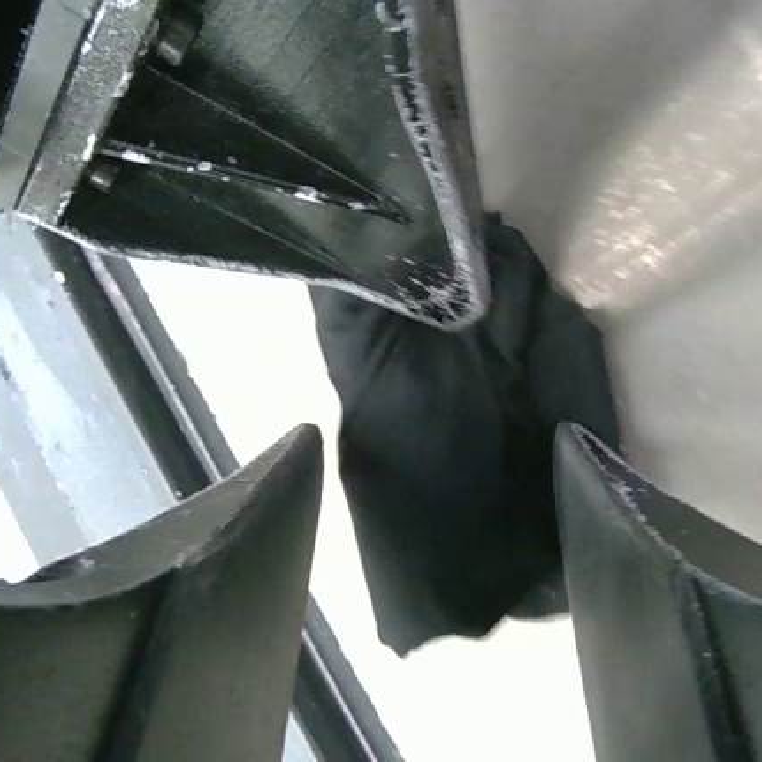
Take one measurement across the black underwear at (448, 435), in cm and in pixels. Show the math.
Physical size ≈ 5.8 cm
Edge pixels: (341, 462), (610, 397)
Apparent size = sqrt((610 - 341)^2 + (462 - 397)^2) = 277 px
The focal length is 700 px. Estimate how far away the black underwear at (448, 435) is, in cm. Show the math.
Distance from the camera = focal length * physical size / apparent size = 700 * 5.8 / 277 = 14.7 cm
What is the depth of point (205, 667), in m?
0.076
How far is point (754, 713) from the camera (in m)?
0.058
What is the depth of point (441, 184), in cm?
10.5
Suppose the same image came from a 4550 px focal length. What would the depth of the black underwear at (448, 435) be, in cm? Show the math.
Distance from the camera = focal length * physical size / apparent size = 4550 * 5.8 / 277 = 95.3 cm
